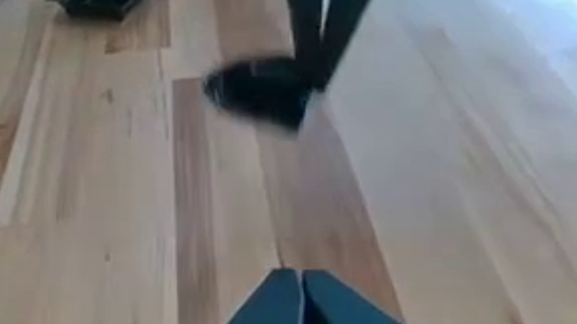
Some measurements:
From the viewpoint of this photo, the spot at 573,174 is 31.9cm away.
The depth at the spot at 256,145 is 34.1cm.
In camera coordinates, the spot at 79,238 has a depth of 29.1cm.
The distance between the lens and the spot at 282,21 is 44.8cm.
The spot at 103,162 appears at a camera distance of 33.4cm.
The depth of the spot at 196,67 is 40.3cm.
Looking through the camera, the spot at 364,262 is about 27.8cm away.
